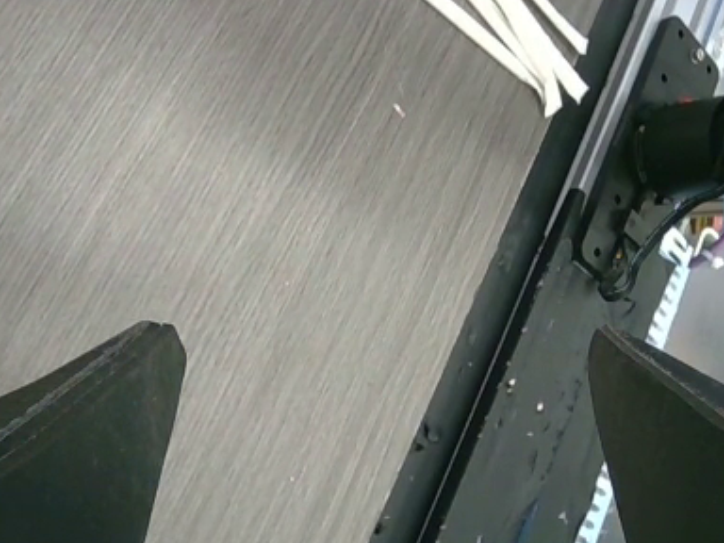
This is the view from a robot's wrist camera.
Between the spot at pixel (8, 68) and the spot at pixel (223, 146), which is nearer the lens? The spot at pixel (8, 68).
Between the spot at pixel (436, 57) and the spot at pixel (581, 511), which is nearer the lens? The spot at pixel (436, 57).
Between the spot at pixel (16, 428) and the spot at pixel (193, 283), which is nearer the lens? The spot at pixel (16, 428).
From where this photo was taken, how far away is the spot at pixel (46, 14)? 11.6 inches.
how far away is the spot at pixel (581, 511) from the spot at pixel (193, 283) 11.4 inches.
